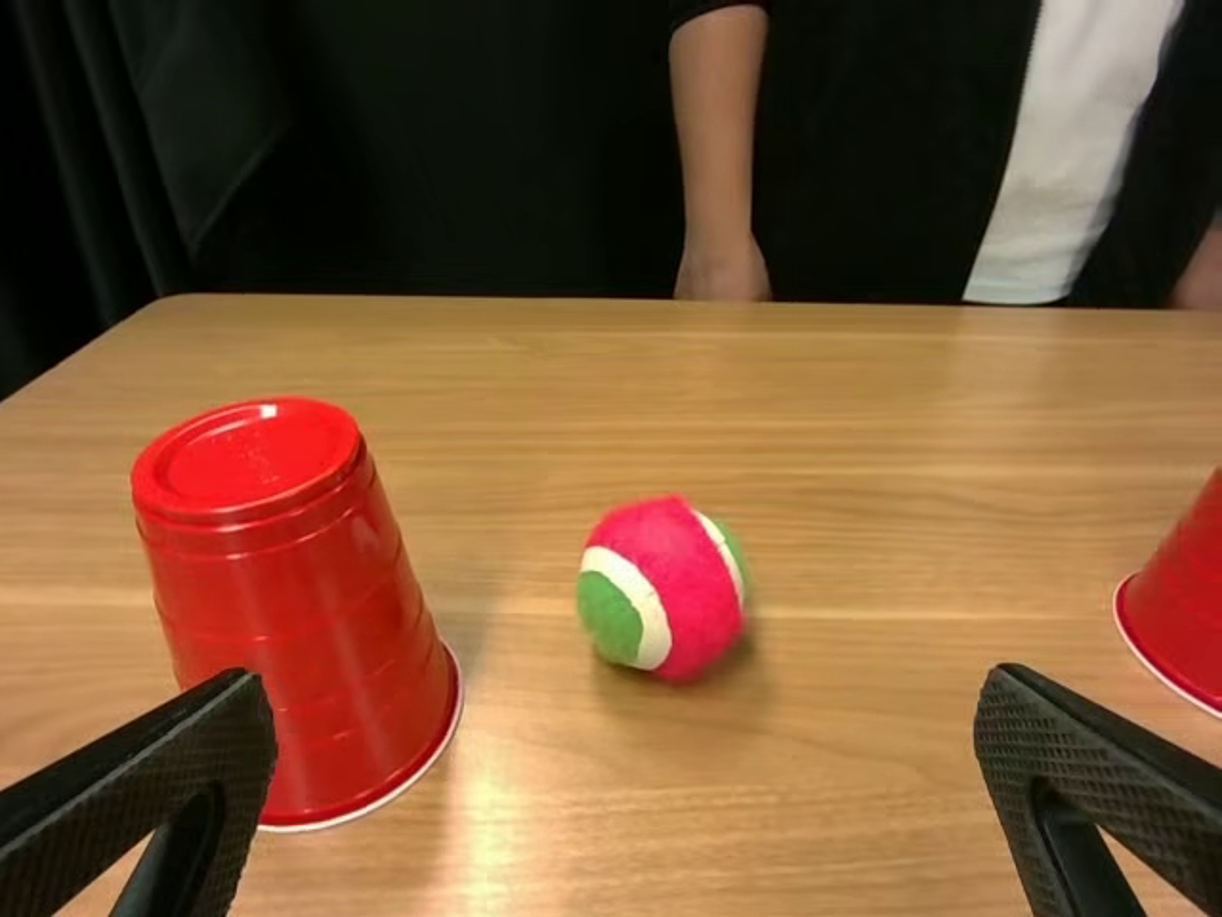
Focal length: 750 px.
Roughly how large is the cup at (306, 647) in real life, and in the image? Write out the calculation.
Physical size ≈ 13.6 cm
Edges: (209, 411), (373, 808)
Size in pixels = sqrt((373 - 209)^2 + (808 - 411)^2) = 430 px
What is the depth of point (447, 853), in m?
0.228
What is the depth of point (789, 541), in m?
0.355
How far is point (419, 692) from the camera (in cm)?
24.8
